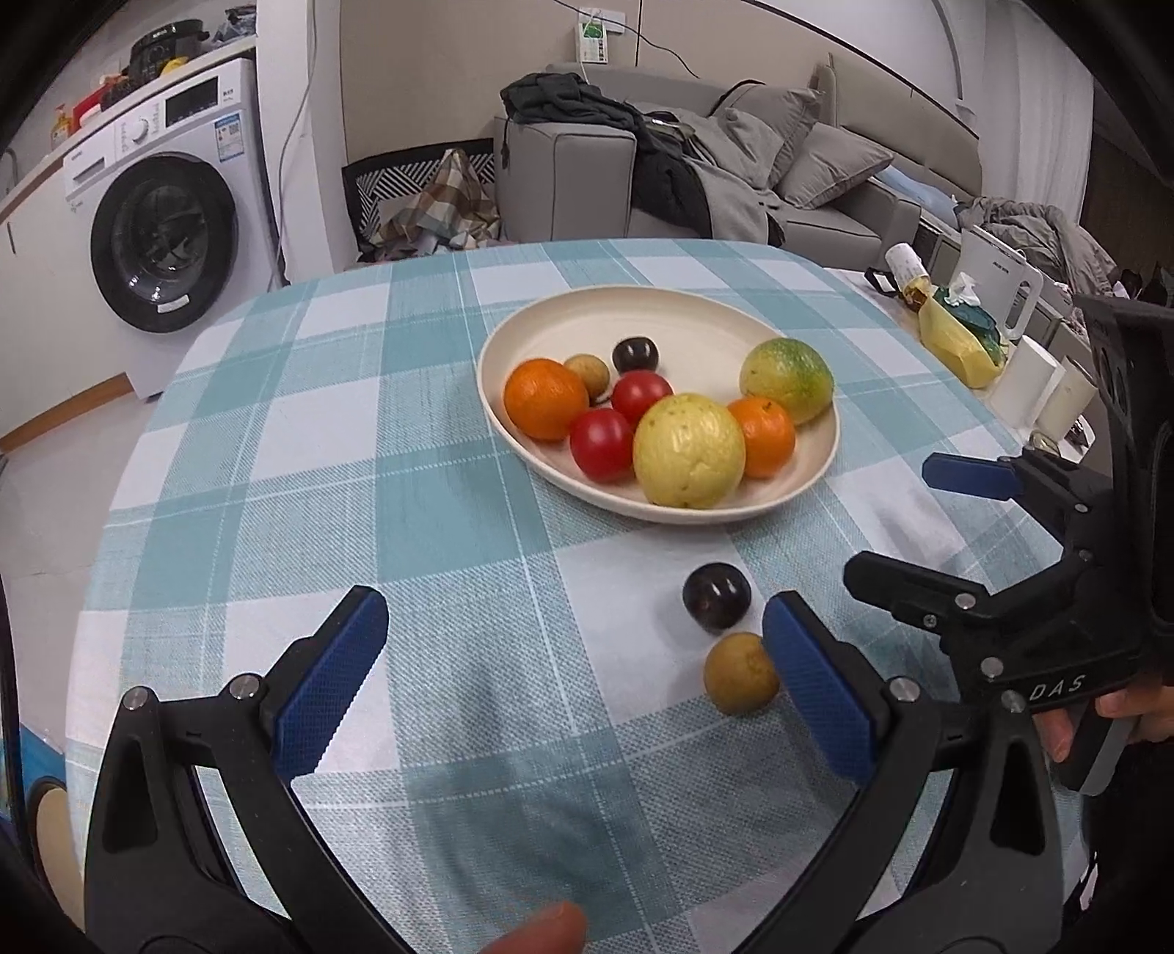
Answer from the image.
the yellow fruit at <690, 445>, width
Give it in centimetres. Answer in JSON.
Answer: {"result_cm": 4}
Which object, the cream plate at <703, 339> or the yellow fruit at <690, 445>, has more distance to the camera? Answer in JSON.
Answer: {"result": "cream plate"}
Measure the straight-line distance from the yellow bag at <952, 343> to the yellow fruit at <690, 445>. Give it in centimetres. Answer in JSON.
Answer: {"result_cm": 61}
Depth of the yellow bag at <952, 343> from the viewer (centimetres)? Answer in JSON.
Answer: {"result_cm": 46}
